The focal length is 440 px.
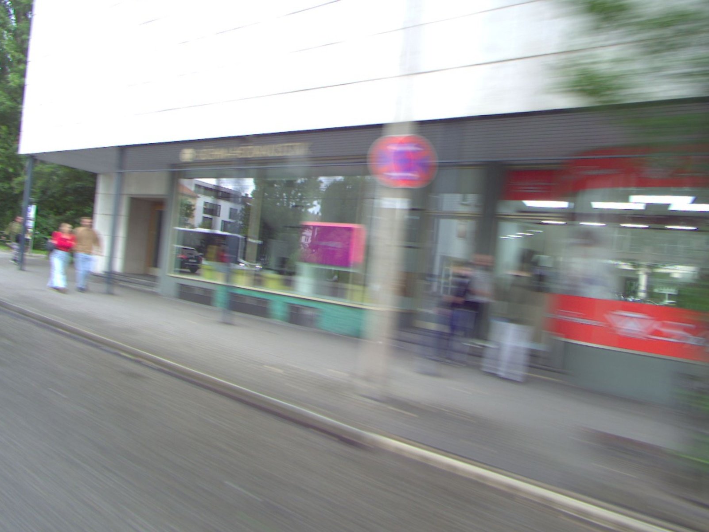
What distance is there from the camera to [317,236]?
32.3 ft

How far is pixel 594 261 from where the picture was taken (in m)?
6.90

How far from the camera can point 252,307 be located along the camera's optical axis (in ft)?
35.0

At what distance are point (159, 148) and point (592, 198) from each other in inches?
375

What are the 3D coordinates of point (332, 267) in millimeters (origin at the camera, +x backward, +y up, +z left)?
(-9774, -27, 494)

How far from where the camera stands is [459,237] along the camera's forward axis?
35.6 feet

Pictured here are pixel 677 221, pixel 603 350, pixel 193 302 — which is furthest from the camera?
pixel 193 302

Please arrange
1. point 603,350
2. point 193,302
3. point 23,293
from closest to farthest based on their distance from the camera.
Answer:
point 603,350 < point 23,293 < point 193,302

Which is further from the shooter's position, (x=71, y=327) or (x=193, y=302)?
(x=193, y=302)

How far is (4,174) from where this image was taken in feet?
80.6

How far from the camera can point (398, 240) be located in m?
13.1

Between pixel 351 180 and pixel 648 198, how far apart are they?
6543mm

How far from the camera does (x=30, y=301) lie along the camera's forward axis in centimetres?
883

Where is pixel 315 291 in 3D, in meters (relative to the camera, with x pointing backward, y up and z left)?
(-11.02, -0.63, 0.98)

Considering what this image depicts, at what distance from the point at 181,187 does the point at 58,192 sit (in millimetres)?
7684

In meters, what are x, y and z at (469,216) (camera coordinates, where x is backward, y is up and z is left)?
(-8.85, 0.97, -2.34)

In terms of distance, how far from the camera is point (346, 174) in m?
11.1

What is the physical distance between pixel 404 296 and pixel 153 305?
6.04 metres

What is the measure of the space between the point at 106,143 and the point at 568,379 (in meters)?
11.7

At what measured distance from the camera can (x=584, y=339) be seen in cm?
684

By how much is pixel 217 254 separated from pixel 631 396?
1205 centimetres

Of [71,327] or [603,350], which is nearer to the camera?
[603,350]

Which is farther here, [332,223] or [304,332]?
[332,223]
